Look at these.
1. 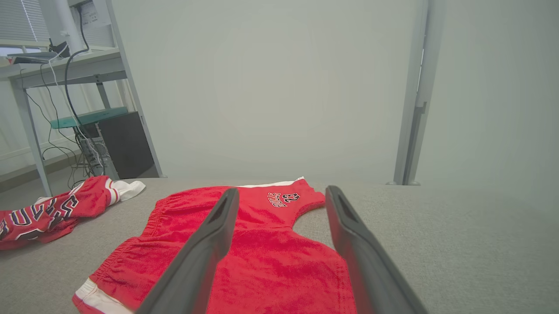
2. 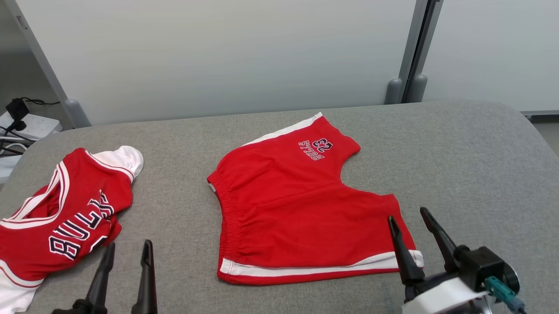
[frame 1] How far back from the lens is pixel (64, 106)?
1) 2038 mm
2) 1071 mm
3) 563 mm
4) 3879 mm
1

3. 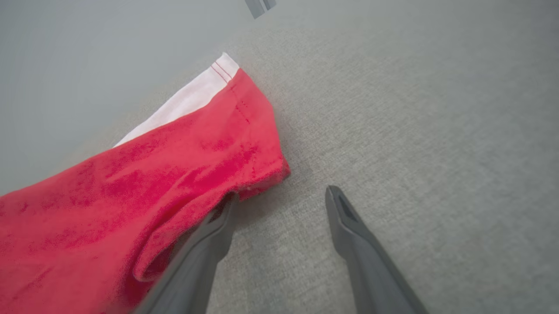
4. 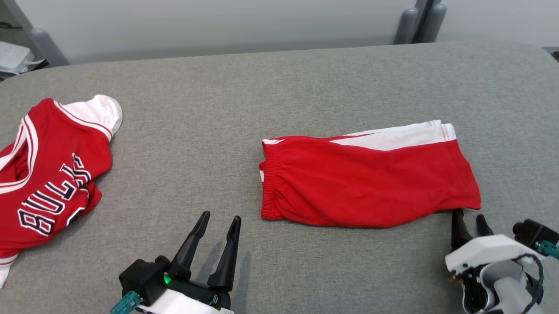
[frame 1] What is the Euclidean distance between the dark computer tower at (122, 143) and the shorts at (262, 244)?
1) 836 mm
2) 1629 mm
2

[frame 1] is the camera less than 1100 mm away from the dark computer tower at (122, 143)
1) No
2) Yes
1

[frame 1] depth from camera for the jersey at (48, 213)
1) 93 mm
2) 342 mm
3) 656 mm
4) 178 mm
2

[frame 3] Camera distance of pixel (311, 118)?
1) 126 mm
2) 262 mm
1

